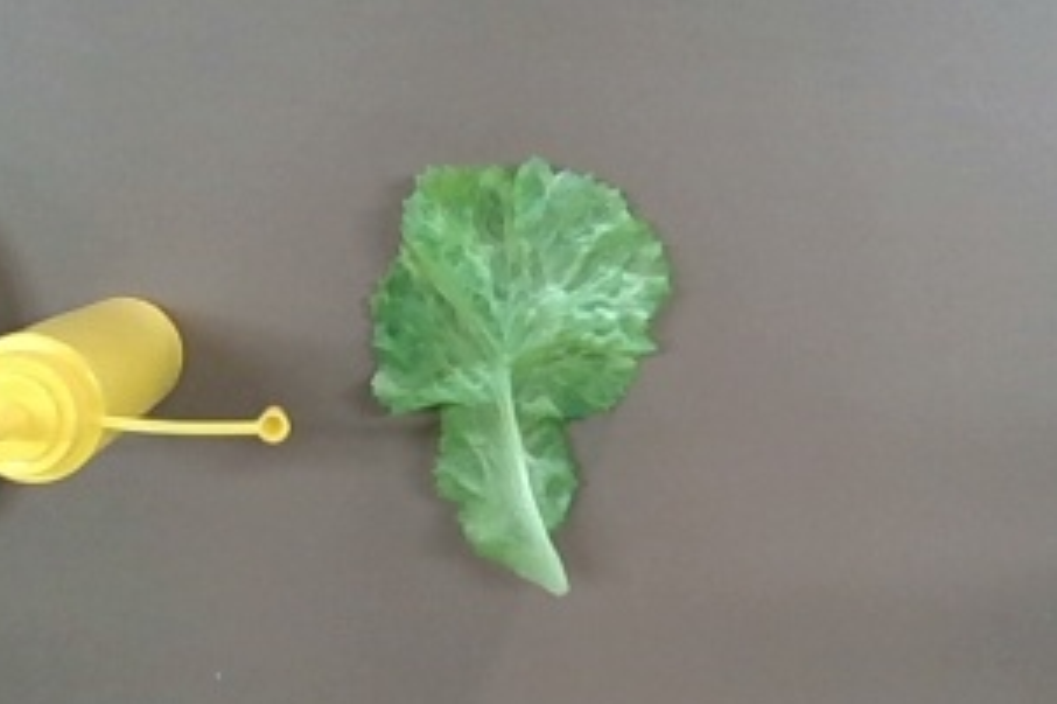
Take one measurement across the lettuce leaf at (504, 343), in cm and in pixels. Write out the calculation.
Real span ≈ 13.9 cm
Edge pixels: (448, 498), (566, 172)
Span in the image = √((566 − 448)² + (498 − 172)²) = 347 px
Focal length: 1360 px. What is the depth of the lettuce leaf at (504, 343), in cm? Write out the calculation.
Depth = focal length × real span ÷ span in the image = 1360 × 13.9 ÷ 347 = 54.5 cm
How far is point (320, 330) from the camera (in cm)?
56.0
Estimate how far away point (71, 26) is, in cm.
54.0
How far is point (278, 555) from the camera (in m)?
0.577
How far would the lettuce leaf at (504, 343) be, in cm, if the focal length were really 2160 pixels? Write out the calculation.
Depth = focal length × real span ÷ span in the image = 2160 × 13.9 ÷ 347 = 86.5 cm
